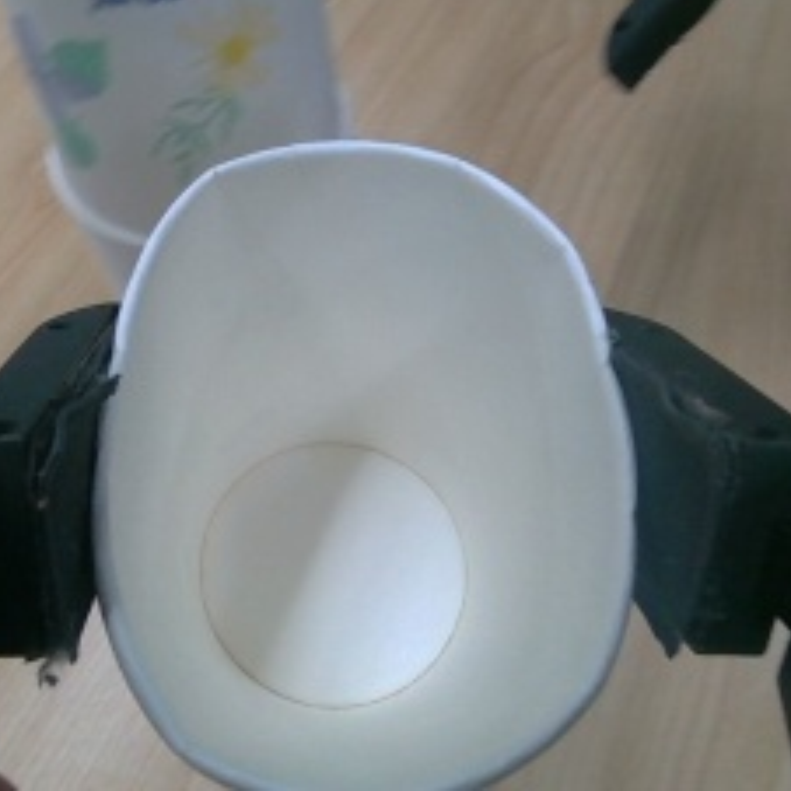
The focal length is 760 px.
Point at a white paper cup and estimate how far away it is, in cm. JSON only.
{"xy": [365, 484], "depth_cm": 15.5}
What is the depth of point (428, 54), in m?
0.322
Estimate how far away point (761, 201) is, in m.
0.277
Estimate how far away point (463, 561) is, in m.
0.141
